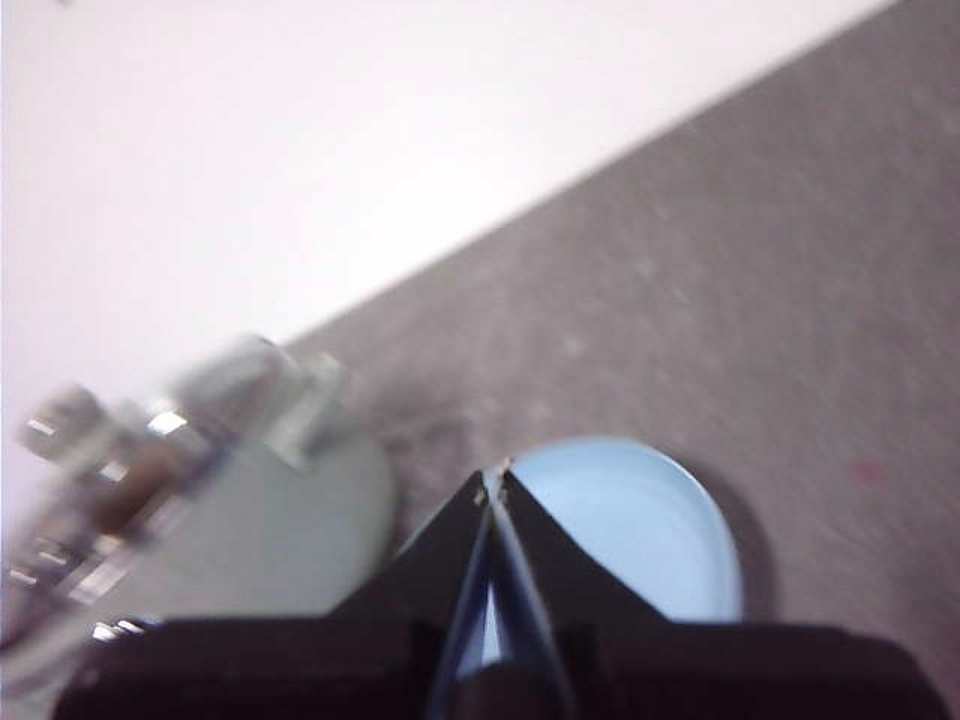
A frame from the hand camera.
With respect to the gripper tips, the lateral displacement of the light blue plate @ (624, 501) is 7cm to the right.
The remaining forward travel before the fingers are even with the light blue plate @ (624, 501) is 18cm.
